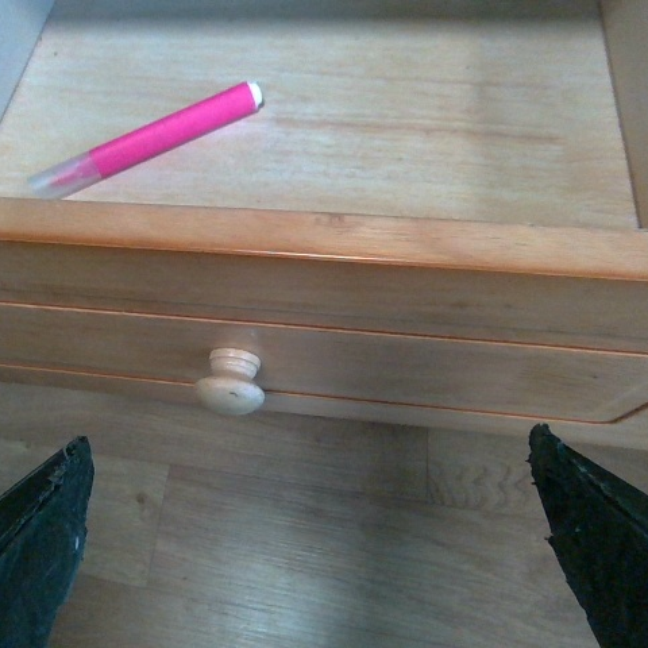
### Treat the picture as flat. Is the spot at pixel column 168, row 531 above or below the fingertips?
In the picture, the spot at pixel column 168, row 531 is below the fingertips.

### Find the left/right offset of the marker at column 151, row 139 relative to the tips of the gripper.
It's 6.5 cm left.

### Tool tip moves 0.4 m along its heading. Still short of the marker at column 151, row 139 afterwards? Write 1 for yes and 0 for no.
0

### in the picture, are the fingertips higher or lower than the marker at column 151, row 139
In the picture, the fingertips appear lower than the marker at column 151, row 139.

